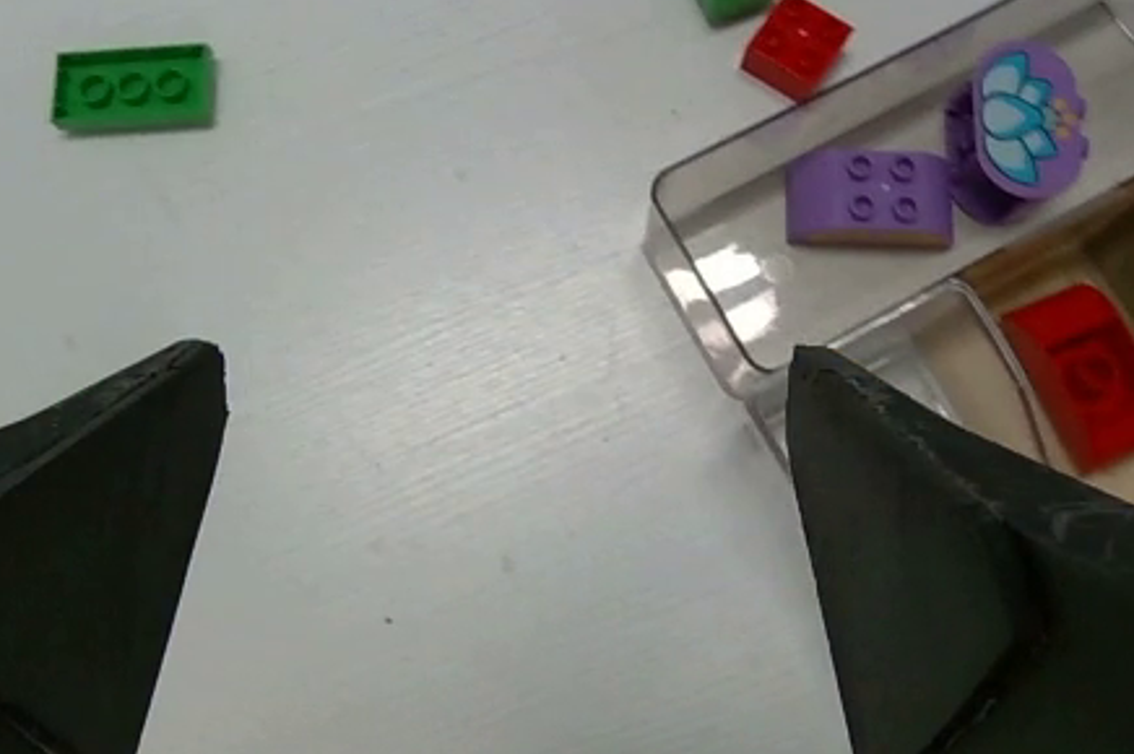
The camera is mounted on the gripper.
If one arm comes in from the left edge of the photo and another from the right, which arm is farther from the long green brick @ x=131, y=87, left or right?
Right.
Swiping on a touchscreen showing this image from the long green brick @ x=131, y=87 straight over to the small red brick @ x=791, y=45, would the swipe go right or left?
Right.
